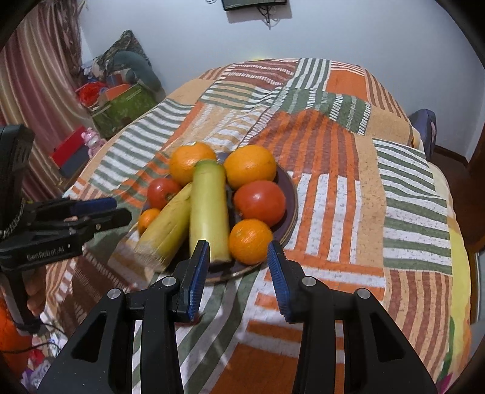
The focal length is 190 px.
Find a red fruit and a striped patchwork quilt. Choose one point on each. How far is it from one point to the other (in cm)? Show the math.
Red fruit: at (261, 200), depth ≈ 16.4 cm
Striped patchwork quilt: at (376, 223), depth ≈ 16.4 cm
Offset in the image plane ≈ 13.4 cm
Depth offset = 16.4 - 16.4 = 0.0 cm
Total distance = sqrt(offset in the image plane^2 + depth offset^2) = sqrt(13.4^2 + 0.0^2) = 13.4 cm
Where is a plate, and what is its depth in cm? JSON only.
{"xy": [223, 271], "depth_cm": 15.6}
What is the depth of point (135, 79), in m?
1.128
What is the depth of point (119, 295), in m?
0.060
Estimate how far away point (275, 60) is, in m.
0.472
